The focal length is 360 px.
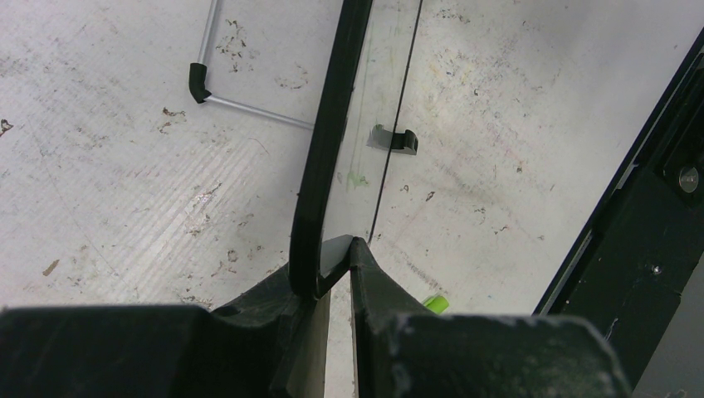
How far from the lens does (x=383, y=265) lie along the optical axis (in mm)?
293

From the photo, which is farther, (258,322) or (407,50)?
(407,50)

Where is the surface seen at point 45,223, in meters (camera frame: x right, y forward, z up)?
(-0.194, 0.226, -0.013)

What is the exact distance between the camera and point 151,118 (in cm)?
24.2

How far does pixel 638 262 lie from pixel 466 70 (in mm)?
274

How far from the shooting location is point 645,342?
14.89 inches

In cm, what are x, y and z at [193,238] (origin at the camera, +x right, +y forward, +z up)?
(-11.0, 25.1, -2.4)

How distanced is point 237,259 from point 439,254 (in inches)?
6.49

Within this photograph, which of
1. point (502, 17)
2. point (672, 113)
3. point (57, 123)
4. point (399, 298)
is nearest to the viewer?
point (399, 298)

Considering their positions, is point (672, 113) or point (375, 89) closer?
point (375, 89)

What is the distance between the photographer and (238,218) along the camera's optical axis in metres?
0.26

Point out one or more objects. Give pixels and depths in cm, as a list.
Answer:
- black rail (639, 215): 37.0 cm

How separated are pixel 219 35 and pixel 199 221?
133mm

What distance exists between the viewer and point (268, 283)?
0.09m

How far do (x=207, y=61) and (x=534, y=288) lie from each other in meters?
0.34

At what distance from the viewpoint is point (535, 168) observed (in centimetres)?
33.4

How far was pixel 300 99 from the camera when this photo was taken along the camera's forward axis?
10.63 inches

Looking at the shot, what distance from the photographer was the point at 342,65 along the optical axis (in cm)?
6.6
